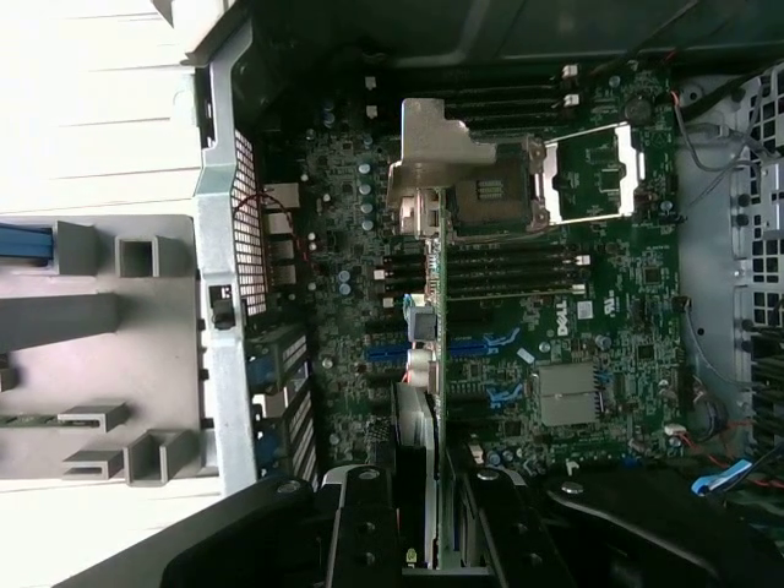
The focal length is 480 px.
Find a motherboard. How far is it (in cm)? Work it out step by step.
Pixel: (545, 306)
Edge pixels: (291, 300), (676, 259)
Size in the image = sqrt((676 - 291)**2 + (300 - 259)**2) = 387 px
Actual size ~ 29.4 cm
Depth = focal length * actual size / size in the image = 480 * 29.4 / 387 = 36.5 cm
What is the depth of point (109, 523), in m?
0.387
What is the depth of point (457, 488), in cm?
11.2
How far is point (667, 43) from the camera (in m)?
0.338
